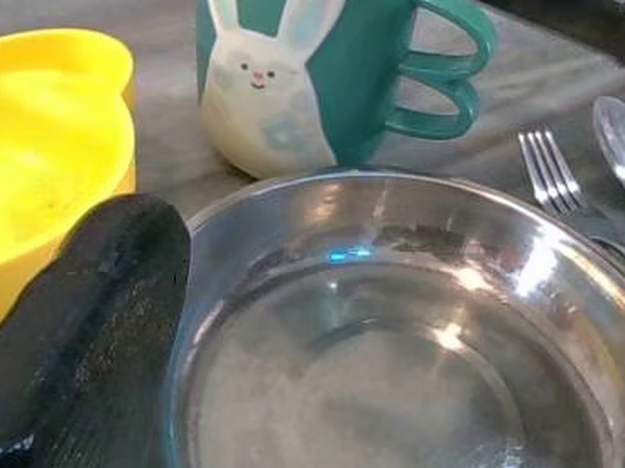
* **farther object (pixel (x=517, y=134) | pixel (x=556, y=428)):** Pixel (x=517, y=134)
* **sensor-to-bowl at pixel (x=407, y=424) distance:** 189 mm
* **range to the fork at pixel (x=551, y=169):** 287 mm
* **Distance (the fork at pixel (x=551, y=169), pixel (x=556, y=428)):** 131 mm
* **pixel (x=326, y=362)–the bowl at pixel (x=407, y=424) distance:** 29 mm
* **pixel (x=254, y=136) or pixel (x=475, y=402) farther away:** Pixel (x=254, y=136)
